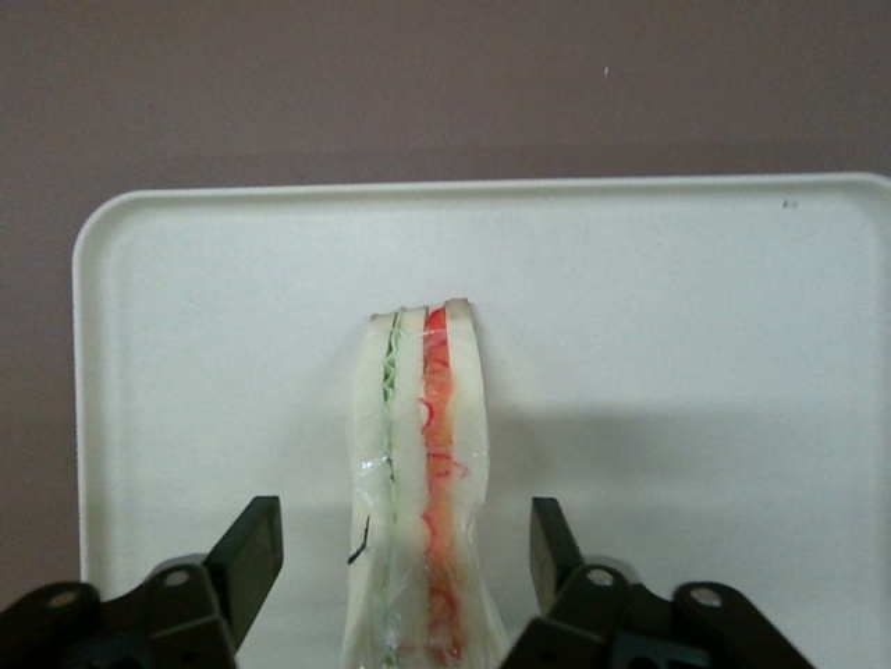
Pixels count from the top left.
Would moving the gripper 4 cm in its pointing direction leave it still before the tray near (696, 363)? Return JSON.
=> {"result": true}
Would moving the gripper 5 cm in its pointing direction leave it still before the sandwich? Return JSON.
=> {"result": false}
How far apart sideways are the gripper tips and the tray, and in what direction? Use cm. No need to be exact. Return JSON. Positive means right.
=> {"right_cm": 13}
